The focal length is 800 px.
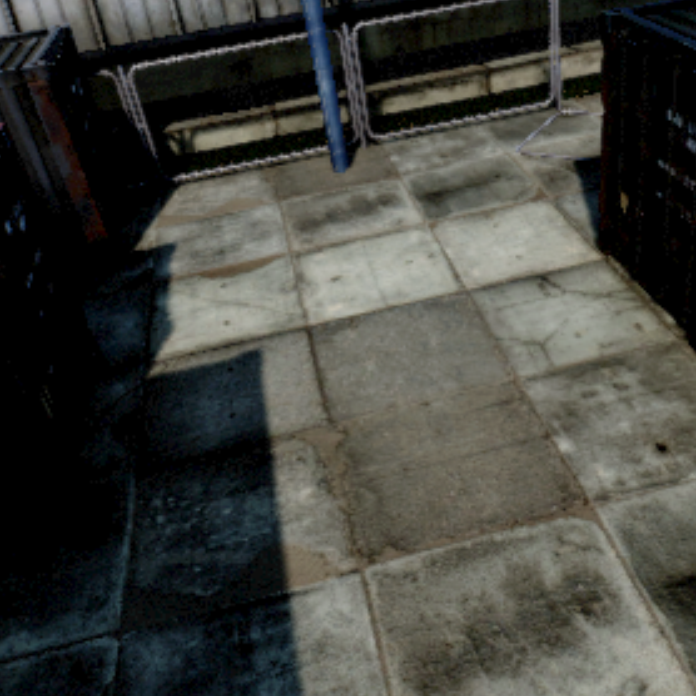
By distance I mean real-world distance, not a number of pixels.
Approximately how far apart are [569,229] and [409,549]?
5933mm

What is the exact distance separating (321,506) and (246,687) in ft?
5.94

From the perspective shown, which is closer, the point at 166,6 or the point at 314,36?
the point at 314,36

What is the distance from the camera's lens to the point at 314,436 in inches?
326

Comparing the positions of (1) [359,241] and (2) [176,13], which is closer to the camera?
(1) [359,241]

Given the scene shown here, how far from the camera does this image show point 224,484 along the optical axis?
7.93 m

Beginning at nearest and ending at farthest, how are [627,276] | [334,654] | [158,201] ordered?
[334,654], [627,276], [158,201]

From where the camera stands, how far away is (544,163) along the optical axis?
508 inches

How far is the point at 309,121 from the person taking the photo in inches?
629

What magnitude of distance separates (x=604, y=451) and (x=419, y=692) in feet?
9.50

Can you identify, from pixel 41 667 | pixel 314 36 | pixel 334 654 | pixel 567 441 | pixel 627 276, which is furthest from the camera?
pixel 314 36

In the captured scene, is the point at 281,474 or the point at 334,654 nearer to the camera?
the point at 334,654

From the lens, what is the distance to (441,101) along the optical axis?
52.9 feet

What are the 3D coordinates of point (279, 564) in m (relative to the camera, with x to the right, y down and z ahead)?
(-0.57, 1.86, 6.97)

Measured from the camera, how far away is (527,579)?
6369 millimetres

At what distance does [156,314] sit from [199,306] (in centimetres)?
57

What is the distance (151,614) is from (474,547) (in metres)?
2.74

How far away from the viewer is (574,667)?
18.6 feet

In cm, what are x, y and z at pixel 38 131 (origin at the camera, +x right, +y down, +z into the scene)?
(-411, -291, 1108)

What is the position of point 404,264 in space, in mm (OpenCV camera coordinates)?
(807, -1145, 10926)

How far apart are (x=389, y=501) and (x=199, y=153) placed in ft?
36.2

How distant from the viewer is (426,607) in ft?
20.8

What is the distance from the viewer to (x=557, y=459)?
24.3ft
